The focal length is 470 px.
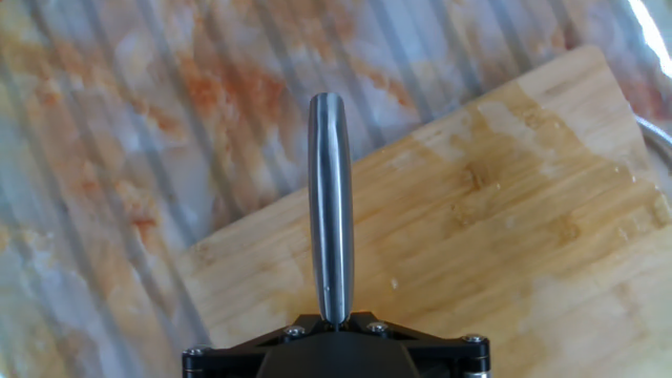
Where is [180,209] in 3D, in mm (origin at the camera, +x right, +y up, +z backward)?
(-121, -10, -360)

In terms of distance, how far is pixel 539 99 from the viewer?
336mm

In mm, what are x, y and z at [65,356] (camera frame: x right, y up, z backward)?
(-209, -122, -361)

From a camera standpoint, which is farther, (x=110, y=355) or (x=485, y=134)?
(x=110, y=355)

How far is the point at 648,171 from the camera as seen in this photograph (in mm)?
333

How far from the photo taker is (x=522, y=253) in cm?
33.4

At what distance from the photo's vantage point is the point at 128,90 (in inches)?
14.29

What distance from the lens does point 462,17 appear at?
1.164ft

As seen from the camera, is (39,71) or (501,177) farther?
(39,71)

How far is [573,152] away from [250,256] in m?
0.240

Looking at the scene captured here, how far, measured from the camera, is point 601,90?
33.5cm

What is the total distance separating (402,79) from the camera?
35.6 centimetres

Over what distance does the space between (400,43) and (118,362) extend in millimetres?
321

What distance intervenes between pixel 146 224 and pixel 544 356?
305mm

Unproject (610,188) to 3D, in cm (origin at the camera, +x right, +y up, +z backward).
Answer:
(18.9, 0.5, -33.3)

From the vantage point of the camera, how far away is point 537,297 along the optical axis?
33.3cm

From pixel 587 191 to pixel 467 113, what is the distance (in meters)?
0.099

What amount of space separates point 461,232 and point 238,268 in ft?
0.528

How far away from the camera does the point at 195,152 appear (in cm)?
36.0

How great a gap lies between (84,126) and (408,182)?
24.9 cm

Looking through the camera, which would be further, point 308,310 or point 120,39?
point 120,39
